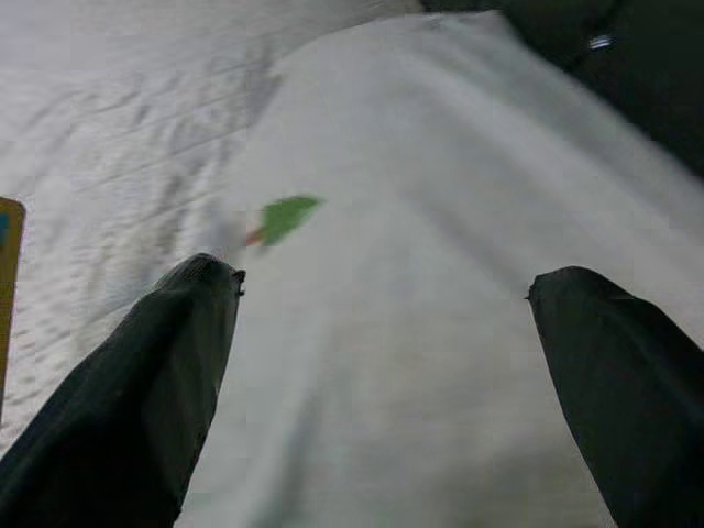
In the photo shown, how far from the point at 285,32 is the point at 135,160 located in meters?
0.494

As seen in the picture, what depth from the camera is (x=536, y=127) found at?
24.6 cm

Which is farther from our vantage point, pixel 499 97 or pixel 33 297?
pixel 33 297

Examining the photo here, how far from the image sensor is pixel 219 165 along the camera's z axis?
0.562 metres

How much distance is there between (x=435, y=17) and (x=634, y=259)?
1.120ft

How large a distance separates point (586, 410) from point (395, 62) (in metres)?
0.313

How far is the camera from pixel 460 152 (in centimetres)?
24.8

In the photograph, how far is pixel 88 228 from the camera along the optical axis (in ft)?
1.539

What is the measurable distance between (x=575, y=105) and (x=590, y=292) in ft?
0.806

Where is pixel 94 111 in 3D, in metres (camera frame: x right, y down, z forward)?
(-0.381, -0.220, 0.663)

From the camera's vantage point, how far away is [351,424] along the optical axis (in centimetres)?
18.3

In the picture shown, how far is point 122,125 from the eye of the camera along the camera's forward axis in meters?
0.632

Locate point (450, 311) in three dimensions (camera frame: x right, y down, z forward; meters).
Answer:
(0.041, 0.021, 0.190)

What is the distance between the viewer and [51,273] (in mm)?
421

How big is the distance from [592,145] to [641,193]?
44mm

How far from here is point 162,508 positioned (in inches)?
2.64

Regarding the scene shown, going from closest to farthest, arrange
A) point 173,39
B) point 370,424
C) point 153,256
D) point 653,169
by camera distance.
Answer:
point 370,424
point 653,169
point 153,256
point 173,39

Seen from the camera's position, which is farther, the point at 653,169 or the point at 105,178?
the point at 105,178

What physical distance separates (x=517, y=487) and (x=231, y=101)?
26.25 inches

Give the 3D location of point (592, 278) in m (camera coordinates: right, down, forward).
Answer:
(0.047, 0.003, 0.088)

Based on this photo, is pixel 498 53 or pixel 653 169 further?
pixel 498 53

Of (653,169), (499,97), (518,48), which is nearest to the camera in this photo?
(653,169)

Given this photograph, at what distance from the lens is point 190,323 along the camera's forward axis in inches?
2.86
